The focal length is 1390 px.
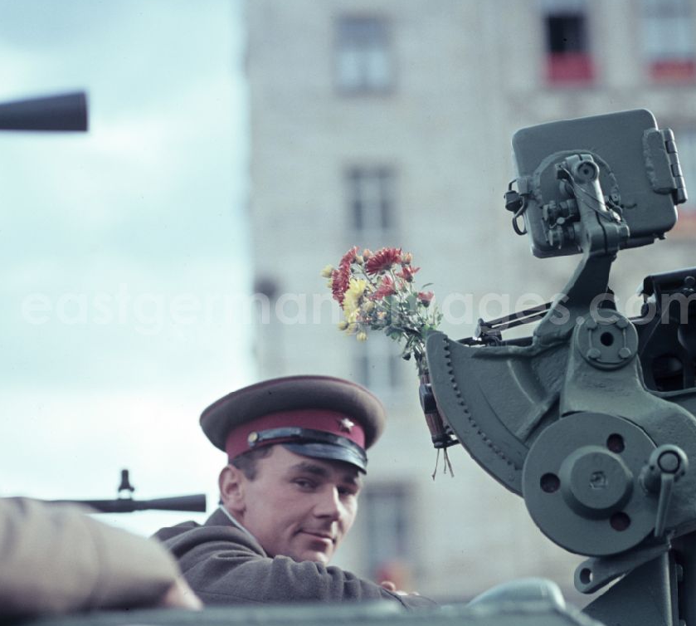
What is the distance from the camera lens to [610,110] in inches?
695

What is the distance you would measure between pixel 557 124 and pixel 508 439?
27.4 inches

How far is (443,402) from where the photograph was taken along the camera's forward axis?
9.27 ft

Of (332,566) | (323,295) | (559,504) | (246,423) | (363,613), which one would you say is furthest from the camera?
(323,295)

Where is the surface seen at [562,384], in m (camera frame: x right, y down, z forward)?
(0.43, 0.14, 2.77)

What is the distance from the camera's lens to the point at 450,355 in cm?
285

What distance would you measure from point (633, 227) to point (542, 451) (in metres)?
0.55

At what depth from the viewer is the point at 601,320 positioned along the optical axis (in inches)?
108

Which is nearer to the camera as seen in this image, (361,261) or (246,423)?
(361,261)

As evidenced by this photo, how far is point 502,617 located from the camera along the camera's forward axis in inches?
67.5

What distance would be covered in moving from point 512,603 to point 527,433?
102 centimetres

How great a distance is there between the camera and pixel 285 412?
387cm

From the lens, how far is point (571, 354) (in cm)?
273

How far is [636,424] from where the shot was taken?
2626 millimetres

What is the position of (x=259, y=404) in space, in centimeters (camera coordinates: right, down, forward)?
(-25, 26, 387)

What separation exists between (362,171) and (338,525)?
14084 millimetres

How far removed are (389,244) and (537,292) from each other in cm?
196

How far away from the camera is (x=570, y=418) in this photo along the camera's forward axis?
2630 millimetres

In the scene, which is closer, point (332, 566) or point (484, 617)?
point (484, 617)

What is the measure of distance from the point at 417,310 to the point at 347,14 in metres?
15.7

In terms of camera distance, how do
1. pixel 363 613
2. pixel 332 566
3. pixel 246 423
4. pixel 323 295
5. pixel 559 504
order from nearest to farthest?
pixel 363 613 < pixel 559 504 < pixel 332 566 < pixel 246 423 < pixel 323 295

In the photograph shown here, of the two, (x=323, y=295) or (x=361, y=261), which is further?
(x=323, y=295)

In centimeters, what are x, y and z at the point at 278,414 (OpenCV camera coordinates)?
(-20, 28, 388)
